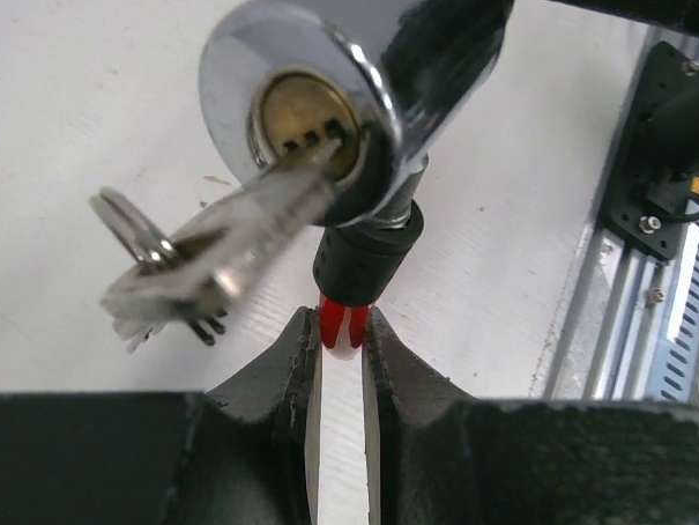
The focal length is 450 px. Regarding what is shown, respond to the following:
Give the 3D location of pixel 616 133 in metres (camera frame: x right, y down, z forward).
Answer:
(0.216, -0.104, 0.366)

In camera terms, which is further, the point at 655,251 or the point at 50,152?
the point at 655,251

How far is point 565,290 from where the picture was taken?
0.316 m

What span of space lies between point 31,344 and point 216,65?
0.204 metres

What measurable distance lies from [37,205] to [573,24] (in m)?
0.415

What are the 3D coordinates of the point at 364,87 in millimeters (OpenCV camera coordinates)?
(2, -25, 64)

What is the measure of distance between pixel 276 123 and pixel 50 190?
8.26 inches

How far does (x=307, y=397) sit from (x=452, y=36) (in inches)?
2.61

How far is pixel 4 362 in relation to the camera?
20.7 cm

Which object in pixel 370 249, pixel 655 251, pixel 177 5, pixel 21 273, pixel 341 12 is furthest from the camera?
pixel 655 251

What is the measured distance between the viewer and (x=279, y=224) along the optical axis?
0.215ft

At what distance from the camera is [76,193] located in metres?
0.232

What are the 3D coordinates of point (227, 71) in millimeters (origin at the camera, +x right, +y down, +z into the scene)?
(-20, -31, 72)

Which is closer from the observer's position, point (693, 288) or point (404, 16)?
point (404, 16)

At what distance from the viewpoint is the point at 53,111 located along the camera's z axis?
237 mm

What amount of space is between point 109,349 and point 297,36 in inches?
8.18

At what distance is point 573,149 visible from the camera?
0.347 metres

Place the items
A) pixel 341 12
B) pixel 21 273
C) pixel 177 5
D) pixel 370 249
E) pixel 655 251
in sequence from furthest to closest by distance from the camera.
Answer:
pixel 655 251 → pixel 177 5 → pixel 21 273 → pixel 370 249 → pixel 341 12

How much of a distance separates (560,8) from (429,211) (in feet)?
0.768

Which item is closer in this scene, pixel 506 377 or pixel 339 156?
pixel 339 156

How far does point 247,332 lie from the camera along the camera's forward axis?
0.244 m

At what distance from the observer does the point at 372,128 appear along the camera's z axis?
0.221ft

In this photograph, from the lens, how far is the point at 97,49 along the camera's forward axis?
251mm
